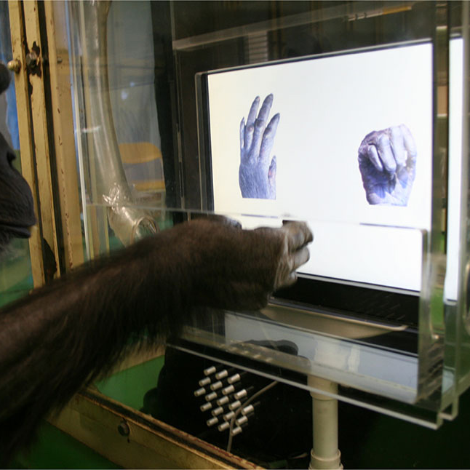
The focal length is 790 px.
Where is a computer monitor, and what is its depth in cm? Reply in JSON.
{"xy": [331, 159], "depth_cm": 98.5}
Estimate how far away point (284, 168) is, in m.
1.041
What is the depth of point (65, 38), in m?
1.094
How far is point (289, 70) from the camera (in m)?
1.011
